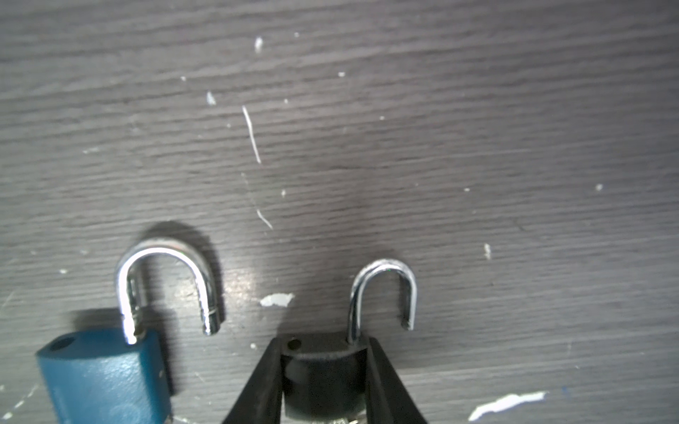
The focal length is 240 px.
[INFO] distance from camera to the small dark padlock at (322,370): 81 millimetres
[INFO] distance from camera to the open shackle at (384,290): 92 millimetres
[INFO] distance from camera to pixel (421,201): 84 millimetres
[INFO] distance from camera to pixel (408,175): 82 millimetres
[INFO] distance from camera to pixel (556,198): 84 millimetres
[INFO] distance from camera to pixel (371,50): 73 millimetres
